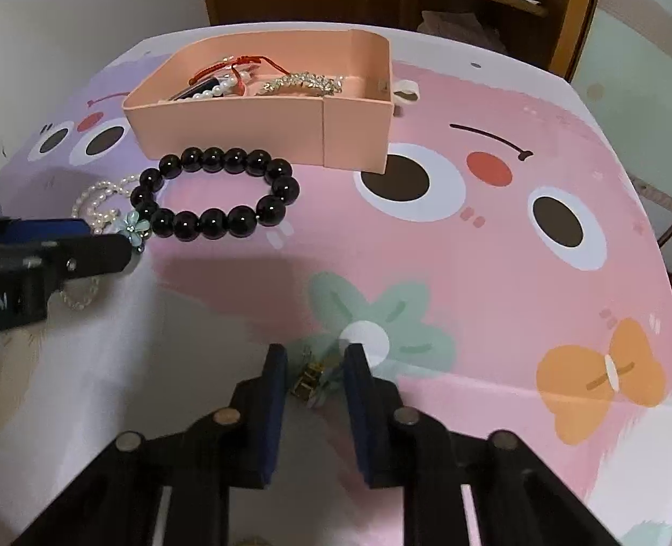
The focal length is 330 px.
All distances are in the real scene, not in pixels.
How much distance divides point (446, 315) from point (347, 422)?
0.211ft

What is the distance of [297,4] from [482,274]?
144.7cm

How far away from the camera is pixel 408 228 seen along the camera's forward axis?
167 millimetres

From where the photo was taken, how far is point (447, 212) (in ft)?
0.570

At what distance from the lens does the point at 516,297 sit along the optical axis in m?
0.147

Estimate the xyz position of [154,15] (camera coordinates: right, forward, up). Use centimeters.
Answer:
(-64.8, 78.2, 95.1)

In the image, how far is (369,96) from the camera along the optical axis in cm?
22.8

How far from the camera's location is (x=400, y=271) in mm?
153

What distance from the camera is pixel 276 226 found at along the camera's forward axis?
16.6 cm

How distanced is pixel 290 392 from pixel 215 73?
23.0cm

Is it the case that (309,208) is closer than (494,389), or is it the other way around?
(494,389)

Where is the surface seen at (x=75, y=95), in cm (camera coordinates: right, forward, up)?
(-34.5, 28.7, 24.0)

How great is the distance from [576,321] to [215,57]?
337 millimetres

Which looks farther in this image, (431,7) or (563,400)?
(431,7)

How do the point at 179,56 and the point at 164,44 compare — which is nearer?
the point at 179,56

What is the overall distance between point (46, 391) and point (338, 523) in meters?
0.155

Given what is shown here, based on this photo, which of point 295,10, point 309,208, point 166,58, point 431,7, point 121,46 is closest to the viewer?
point 309,208

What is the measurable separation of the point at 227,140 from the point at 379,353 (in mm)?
148

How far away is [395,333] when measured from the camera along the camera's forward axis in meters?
0.137

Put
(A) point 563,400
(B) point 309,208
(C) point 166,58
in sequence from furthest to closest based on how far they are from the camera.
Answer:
(C) point 166,58 > (B) point 309,208 > (A) point 563,400

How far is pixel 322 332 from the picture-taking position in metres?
0.137

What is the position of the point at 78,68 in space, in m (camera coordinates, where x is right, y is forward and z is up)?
(-0.745, 0.593, 0.603)

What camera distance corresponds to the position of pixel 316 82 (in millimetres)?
218
